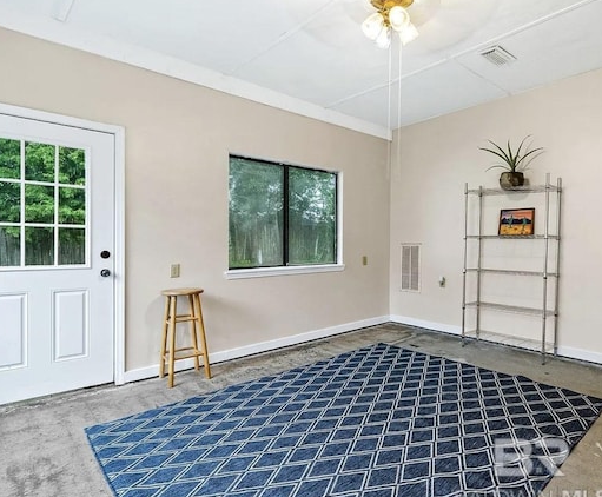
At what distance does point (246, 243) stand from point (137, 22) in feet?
7.17

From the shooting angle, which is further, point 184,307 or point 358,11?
point 184,307

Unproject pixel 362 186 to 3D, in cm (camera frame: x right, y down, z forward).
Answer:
(81, -83, 526)

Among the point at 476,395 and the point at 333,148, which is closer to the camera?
the point at 476,395

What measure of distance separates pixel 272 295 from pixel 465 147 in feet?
9.74

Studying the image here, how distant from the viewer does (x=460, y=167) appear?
4.92 metres

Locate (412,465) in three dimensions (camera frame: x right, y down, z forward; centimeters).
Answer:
(59, 116, 214)

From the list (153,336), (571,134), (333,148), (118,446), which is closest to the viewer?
(118,446)

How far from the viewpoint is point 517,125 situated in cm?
443

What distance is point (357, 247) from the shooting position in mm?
5204

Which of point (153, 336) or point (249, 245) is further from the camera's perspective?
point (249, 245)

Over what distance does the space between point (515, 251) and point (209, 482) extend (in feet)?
13.1

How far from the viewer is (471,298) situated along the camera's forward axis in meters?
4.86

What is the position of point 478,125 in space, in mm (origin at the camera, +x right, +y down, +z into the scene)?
(2124, -1481, 4746)

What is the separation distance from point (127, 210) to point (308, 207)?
7.15 feet

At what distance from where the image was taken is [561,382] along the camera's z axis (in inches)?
135

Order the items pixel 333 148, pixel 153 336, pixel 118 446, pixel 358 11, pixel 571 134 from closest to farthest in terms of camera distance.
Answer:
pixel 118 446 → pixel 358 11 → pixel 153 336 → pixel 571 134 → pixel 333 148

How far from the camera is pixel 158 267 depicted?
342 cm

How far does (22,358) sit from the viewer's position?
2.81 meters

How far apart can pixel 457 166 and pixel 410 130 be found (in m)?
0.91

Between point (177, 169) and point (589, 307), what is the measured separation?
4.22 meters

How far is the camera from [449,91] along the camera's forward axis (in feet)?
14.1

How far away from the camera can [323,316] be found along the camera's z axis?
4.83m
